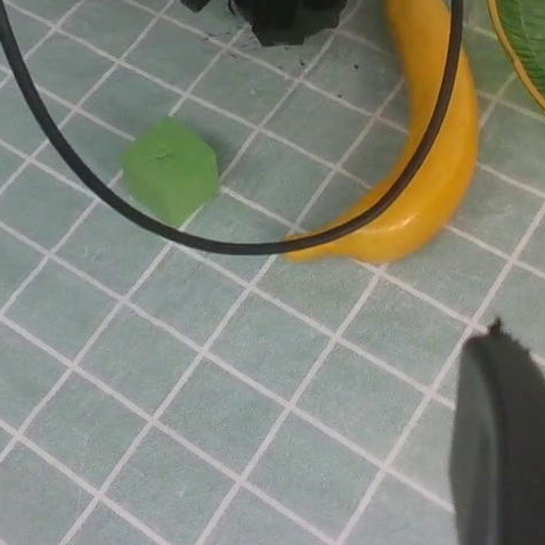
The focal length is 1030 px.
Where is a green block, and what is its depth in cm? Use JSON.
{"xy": [171, 168], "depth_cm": 50.7}
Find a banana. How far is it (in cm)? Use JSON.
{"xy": [408, 225], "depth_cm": 47.9}
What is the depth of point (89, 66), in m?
0.593
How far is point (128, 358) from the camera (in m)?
0.487
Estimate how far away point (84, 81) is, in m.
0.588
